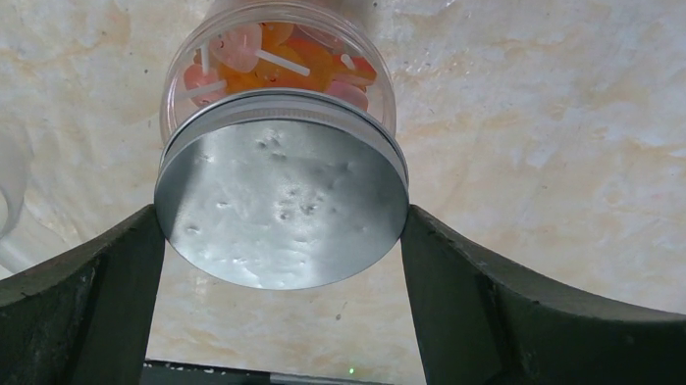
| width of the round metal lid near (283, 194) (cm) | 7.5 |
